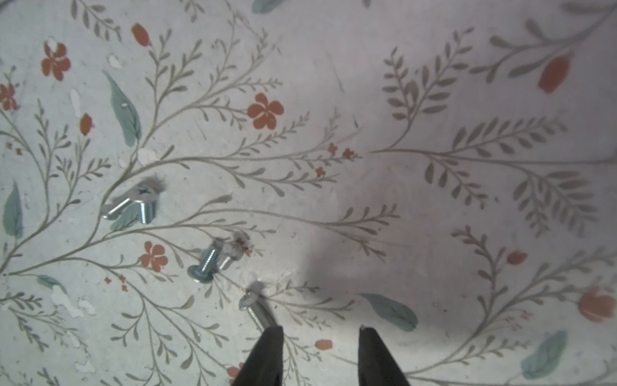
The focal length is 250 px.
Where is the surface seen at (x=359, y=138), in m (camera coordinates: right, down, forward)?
(0.020, -0.020, 0.099)

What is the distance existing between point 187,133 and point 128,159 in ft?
0.113

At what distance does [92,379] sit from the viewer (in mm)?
156

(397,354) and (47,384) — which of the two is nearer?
(397,354)

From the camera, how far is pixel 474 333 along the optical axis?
0.328ft

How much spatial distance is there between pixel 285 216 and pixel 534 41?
0.347ft

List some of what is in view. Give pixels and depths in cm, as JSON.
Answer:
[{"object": "single screw", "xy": [258, 311], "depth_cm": 11.5}]

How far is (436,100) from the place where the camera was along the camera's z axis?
0.090 meters

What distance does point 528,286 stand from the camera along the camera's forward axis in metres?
0.093

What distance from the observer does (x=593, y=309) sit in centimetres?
8.9

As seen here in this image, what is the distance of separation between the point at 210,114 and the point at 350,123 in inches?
2.37

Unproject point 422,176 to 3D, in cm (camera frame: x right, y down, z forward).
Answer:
(4.4, -0.6, 9.5)

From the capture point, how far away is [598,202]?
0.084 metres

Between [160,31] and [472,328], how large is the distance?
0.571 ft

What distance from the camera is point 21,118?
13.4 cm

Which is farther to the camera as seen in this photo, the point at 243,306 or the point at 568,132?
the point at 243,306

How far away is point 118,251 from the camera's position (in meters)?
0.135

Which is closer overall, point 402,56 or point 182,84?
point 402,56
